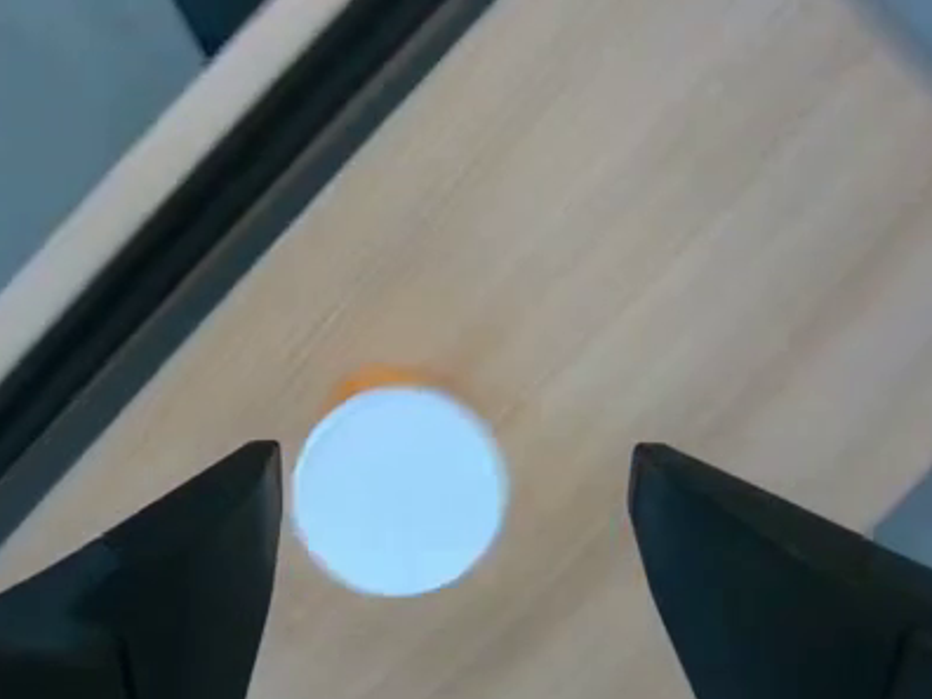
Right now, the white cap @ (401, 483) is 2.2 inches from the gripper tips.
